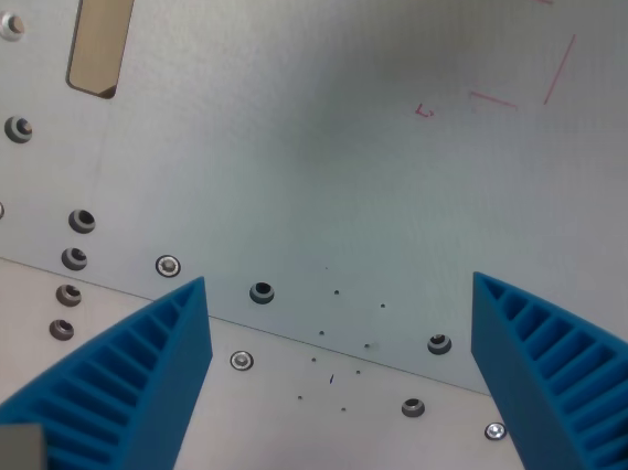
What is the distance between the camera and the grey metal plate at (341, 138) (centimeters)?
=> 34.7 centimeters
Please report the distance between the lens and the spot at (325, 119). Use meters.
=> 0.343 meters
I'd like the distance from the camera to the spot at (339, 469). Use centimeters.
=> 43.3 centimeters
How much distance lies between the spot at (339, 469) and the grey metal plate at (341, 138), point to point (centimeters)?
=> 22.0 centimeters
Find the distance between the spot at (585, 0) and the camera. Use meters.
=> 0.317 meters
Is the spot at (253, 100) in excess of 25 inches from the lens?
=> No
